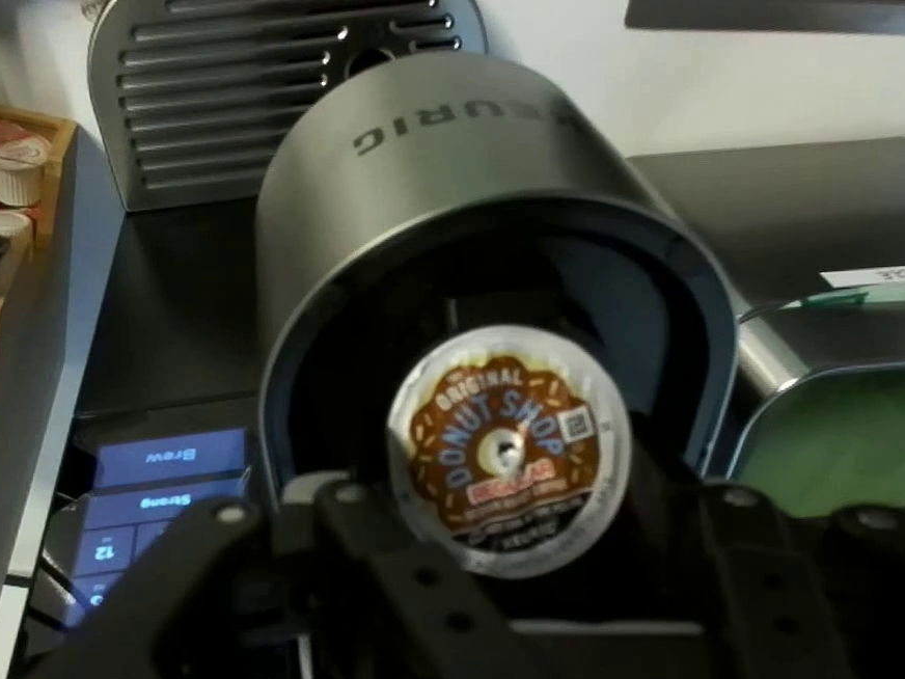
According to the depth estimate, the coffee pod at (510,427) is 15 centimetres from the camera.
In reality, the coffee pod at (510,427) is 5 centimetres wide.
